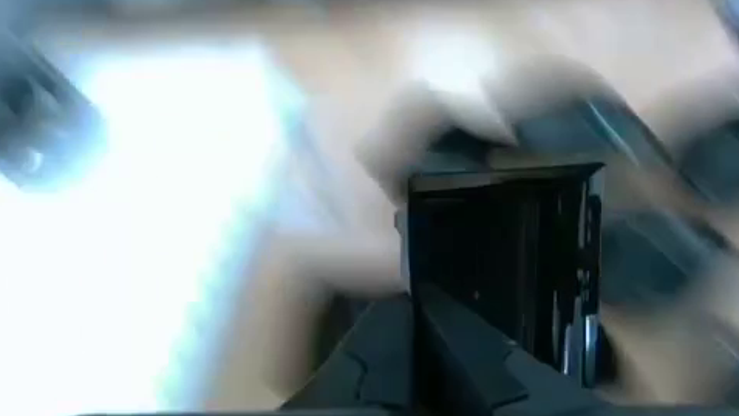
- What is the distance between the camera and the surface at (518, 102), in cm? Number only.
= 42.8
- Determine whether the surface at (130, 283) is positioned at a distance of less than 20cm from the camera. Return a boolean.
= false
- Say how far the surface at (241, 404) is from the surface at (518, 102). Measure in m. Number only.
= 0.320
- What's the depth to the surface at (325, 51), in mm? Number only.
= 523
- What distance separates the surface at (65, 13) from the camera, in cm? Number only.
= 68.8
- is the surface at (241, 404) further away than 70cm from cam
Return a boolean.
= false
